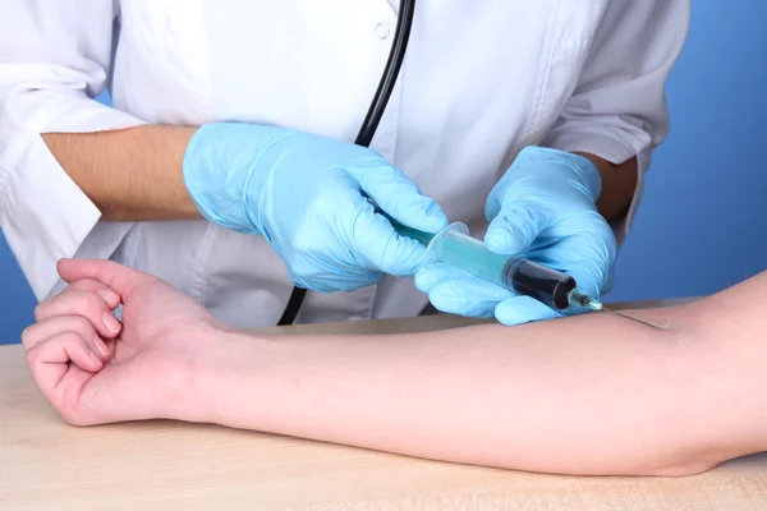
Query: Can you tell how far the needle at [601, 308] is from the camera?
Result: 717 millimeters
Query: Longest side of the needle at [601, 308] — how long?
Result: 47 millimeters
